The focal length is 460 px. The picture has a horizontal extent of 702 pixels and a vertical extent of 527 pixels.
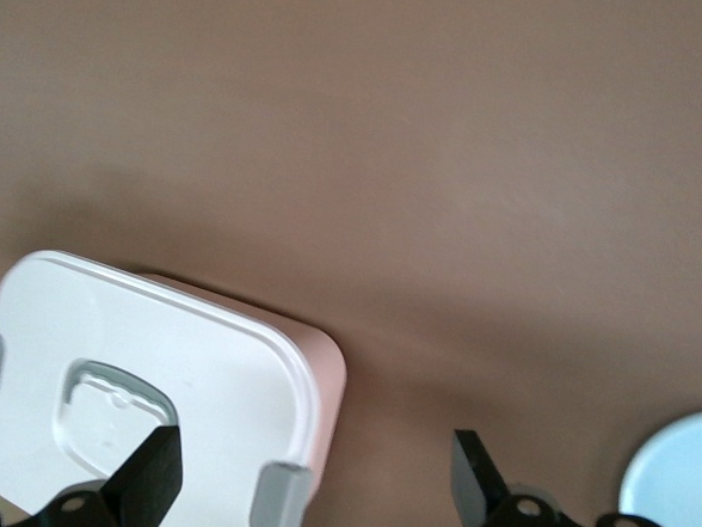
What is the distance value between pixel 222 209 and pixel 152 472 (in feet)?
1.392

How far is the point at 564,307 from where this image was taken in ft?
1.339

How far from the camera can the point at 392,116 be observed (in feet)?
1.502

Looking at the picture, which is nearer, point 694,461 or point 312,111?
point 694,461

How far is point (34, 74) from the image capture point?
62.3 cm

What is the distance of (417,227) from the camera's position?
451mm

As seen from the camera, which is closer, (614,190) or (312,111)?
(614,190)

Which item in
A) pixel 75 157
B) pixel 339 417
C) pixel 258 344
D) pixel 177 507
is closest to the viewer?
pixel 258 344

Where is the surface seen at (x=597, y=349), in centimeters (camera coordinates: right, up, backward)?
(21.5, -7.5, -39.9)

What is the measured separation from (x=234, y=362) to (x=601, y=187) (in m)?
0.336

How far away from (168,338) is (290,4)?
1.211 feet

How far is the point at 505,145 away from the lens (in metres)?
0.423

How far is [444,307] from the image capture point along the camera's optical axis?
0.443m

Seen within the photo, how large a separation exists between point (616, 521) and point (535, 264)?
341 millimetres

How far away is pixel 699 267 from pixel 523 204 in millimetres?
147

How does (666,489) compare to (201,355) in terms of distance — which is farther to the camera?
(666,489)

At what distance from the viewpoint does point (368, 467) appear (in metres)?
0.470

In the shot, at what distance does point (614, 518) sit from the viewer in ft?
0.326

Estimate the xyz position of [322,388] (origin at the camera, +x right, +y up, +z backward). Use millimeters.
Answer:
(-22, -98, -358)

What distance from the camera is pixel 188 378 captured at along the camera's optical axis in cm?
34.6

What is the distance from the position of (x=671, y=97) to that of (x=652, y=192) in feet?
0.259

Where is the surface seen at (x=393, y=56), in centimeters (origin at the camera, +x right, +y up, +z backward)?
(4.2, 20.3, -45.6)

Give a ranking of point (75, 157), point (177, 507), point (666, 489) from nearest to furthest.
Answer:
point (177, 507) → point (666, 489) → point (75, 157)
